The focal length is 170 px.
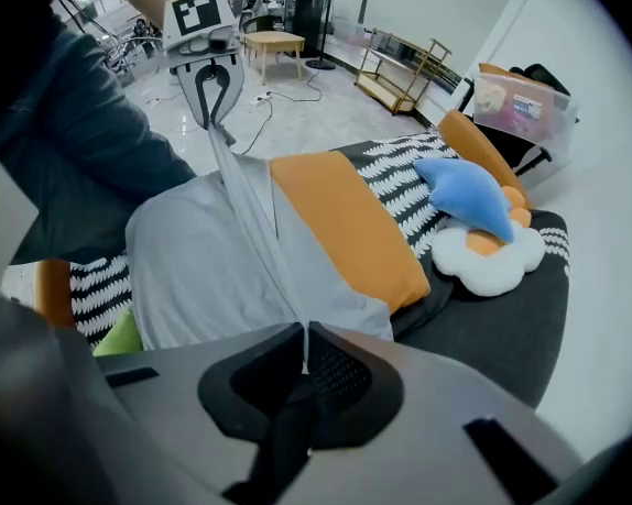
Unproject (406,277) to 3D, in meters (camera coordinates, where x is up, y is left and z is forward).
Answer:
(-0.049, -0.170, 0.289)

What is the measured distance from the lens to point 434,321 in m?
0.327

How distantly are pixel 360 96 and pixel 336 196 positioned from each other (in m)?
1.812

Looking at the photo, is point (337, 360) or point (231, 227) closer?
point (337, 360)

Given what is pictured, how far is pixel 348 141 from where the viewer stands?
102.1cm

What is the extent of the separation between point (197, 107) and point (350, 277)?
1.149 feet

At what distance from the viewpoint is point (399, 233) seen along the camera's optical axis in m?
0.316

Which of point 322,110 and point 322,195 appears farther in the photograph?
point 322,110

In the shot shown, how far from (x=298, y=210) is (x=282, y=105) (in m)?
1.405

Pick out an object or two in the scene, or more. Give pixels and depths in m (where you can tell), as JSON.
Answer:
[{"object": "blue star cushion", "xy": [466, 195]}, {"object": "fabric", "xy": [213, 260], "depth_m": 0.200}, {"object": "white cloud cushion", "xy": [499, 255]}]

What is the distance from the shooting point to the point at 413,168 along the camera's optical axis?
1.610ft

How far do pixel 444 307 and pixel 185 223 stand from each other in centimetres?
56.6

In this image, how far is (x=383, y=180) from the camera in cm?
44.8

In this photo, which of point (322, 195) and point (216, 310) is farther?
point (322, 195)

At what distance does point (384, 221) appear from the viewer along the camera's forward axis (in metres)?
0.314

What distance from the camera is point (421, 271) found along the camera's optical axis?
1.010 feet

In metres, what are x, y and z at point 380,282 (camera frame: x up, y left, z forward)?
(-0.051, -0.110, 0.272)

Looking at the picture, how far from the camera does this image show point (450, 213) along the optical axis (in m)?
0.379
